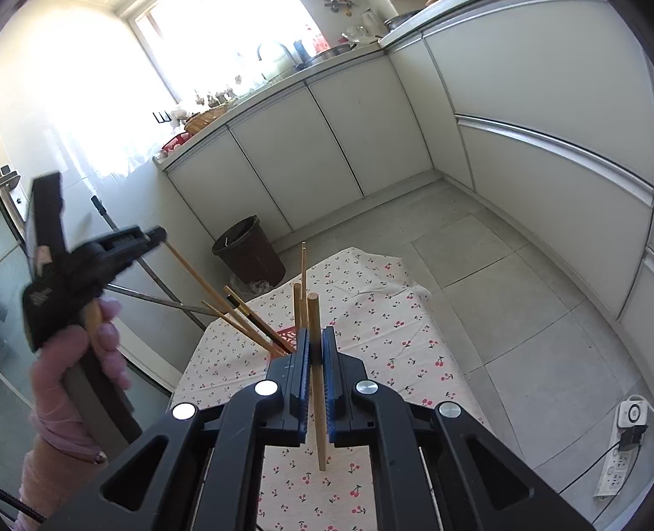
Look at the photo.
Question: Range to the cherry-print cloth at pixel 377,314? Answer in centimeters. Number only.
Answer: 46.9

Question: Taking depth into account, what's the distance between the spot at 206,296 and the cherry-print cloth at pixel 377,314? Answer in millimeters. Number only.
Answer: 875

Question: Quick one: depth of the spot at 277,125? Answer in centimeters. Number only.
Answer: 105.2

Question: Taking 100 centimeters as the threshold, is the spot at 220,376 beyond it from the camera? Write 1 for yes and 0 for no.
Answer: 0

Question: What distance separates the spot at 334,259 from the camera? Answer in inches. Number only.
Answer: 25.7

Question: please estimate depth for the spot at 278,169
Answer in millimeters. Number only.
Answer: 1170

